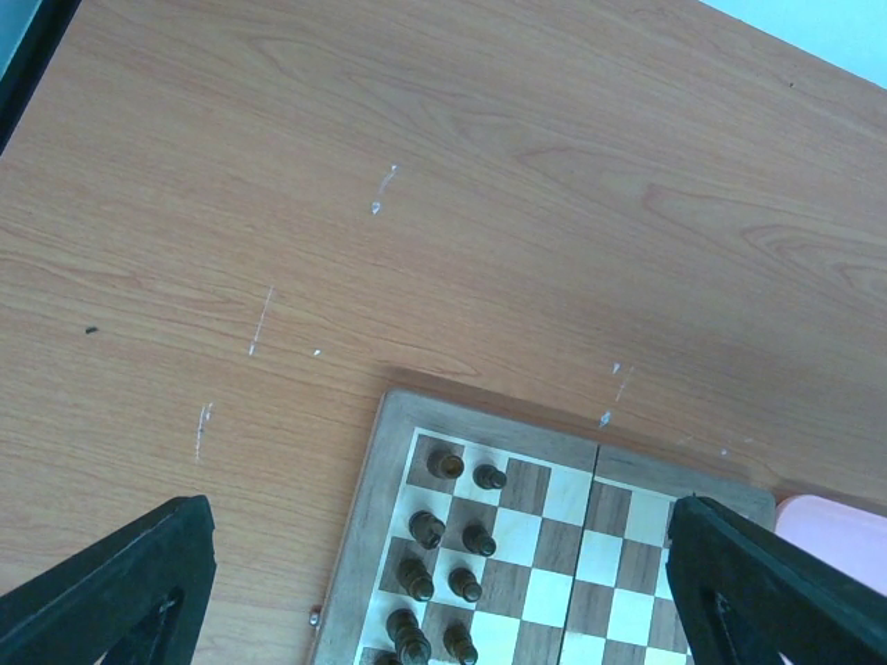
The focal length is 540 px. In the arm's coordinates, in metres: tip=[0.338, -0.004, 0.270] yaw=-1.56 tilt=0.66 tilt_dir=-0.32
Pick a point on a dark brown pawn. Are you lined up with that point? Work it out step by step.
Dark brown pawn: at (463, 582)
Spot straight below the gripper: (343, 464)
Gap right in the picture ≈ 0.067 m
Gap up in the picture ≈ -0.067 m
Picture right, in the arm's axes = (cos(yaw), sin(yaw)) = (cos(-1.56), sin(-1.56)) = (0.011, -1.000)
Picture up, in the arm's axes = (-sin(yaw), cos(yaw)) = (1.000, 0.011)
Move = gap right · picture right + gap up · picture up = 0.067 · (0.011, -1.000) + (-0.067) · (1.000, 0.011) = (-0.066, -0.068) m
Goal = tip + move = (0.338, -0.004) + (-0.066, -0.068) = (0.272, -0.072) m
Distance to move = √((-0.066)² + (-0.068)²) = 0.095 m
Lined up (within 0.02 m)? 0.095 ≥ 0.02, so no
